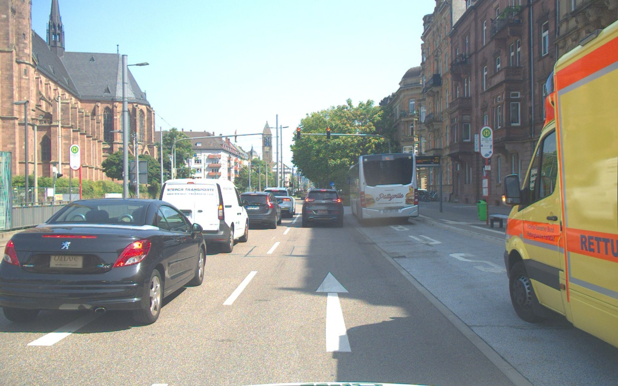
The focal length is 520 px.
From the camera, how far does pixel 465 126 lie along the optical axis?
4683 centimetres

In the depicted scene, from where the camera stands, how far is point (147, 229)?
5886mm

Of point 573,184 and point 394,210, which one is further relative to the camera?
point 394,210

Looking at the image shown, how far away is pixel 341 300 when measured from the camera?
738 centimetres

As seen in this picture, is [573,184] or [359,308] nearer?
[573,184]

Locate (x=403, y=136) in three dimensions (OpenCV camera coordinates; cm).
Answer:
(1323, -760, 7728)

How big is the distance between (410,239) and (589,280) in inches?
466

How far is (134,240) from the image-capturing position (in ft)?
18.9

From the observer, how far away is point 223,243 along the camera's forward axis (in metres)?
12.7

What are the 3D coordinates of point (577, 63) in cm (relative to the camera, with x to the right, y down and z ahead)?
(223, -102, 441)

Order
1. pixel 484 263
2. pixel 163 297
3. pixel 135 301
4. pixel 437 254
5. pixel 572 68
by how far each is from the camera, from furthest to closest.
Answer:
pixel 437 254 → pixel 484 263 → pixel 163 297 → pixel 135 301 → pixel 572 68

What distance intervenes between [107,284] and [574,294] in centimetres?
465

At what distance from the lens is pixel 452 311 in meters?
6.82

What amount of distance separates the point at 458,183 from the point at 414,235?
35.1 metres

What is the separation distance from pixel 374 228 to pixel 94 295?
53.9 ft

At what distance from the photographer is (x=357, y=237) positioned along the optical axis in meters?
17.9

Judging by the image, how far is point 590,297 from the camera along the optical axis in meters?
4.39

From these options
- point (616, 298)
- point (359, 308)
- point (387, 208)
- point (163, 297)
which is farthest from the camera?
point (387, 208)

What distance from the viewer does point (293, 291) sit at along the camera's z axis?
8.07 metres

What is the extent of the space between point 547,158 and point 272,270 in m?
6.04

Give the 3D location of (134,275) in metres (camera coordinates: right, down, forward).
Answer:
(-1.97, 0.89, 5.69)

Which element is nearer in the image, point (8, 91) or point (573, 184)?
point (573, 184)

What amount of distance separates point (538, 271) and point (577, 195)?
139 centimetres
